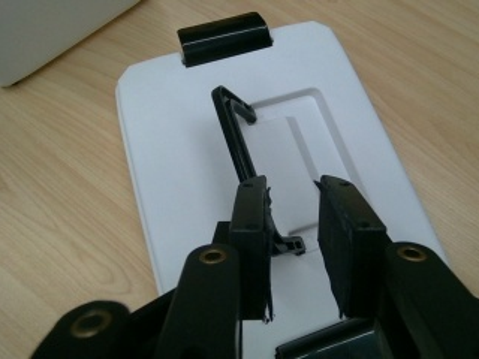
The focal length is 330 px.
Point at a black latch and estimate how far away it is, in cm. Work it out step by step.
Pixel: (226, 38)
Opposite edges: (183, 48), (267, 28)
Span in the image = sqrt((267 - 183)^2 + (48 - 28)^2) = 86 px
True span: about 6.4 cm
Distance from the camera = focal length * true span / span in the image = 330 * 6.4 / 86 = 24.6 cm
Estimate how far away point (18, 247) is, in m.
0.218
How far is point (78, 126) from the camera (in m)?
0.248
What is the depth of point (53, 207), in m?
0.228
